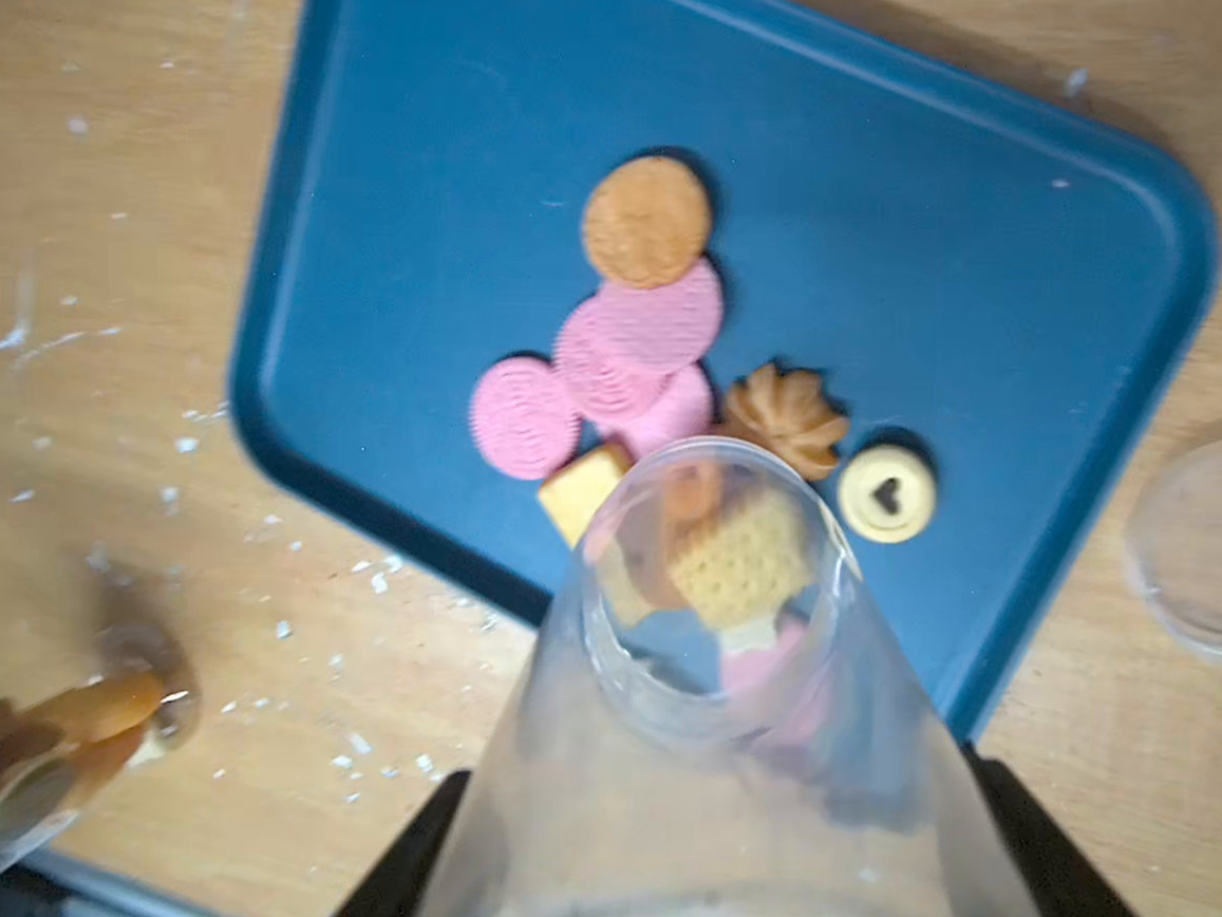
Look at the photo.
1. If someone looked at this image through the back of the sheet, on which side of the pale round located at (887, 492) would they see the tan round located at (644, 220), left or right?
Right.
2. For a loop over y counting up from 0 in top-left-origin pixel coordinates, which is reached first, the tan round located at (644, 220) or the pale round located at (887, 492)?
The tan round.
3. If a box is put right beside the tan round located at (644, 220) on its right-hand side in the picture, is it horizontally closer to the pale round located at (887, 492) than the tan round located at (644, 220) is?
Yes.
